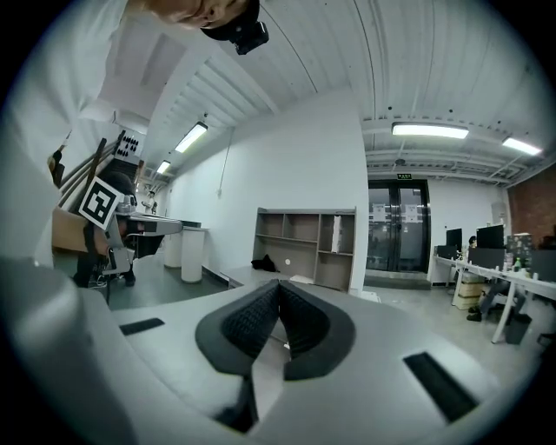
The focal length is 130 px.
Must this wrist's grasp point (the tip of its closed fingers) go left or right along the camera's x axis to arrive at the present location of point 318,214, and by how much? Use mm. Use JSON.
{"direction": "right", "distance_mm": 303}

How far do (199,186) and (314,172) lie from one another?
2375 millimetres

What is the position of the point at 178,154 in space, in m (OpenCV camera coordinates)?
(-2.874, -1.804, 2.942)

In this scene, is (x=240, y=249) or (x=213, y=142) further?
(x=213, y=142)

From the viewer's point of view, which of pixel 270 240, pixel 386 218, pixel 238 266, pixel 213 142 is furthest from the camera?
pixel 386 218

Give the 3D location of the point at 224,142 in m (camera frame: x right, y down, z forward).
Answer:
(-1.053, -1.423, 2.177)

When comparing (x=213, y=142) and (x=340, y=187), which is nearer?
(x=340, y=187)

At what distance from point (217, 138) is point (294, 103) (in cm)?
181.7

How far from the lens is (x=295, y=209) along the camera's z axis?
122.2 cm

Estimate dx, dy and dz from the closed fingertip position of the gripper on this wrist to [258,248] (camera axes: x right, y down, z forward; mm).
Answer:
(-212, 250, 1183)

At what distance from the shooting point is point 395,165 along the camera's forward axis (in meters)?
2.217

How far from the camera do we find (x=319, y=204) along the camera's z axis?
110.9cm

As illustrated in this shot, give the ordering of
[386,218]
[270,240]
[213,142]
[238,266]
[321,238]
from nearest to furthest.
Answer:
1. [321,238]
2. [270,240]
3. [238,266]
4. [213,142]
5. [386,218]

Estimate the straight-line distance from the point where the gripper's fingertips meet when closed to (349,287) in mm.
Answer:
942

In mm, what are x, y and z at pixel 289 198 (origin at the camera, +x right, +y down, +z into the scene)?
(94, -191, 1272)

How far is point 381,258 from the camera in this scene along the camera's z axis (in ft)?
9.411

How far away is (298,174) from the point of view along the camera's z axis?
4.129 feet

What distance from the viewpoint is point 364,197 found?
36.17 inches

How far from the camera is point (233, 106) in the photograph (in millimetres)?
1678

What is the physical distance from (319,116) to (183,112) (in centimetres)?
233.7

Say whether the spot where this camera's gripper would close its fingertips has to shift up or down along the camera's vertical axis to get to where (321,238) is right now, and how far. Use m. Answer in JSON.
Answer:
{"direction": "down", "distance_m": 0.112}

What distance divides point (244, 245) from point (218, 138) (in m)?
2.356

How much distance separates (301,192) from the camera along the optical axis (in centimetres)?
121.5

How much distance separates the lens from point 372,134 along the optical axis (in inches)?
70.90

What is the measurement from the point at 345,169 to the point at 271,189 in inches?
30.22

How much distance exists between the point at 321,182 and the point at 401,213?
328.0 centimetres

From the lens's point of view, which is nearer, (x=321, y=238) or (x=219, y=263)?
(x=321, y=238)
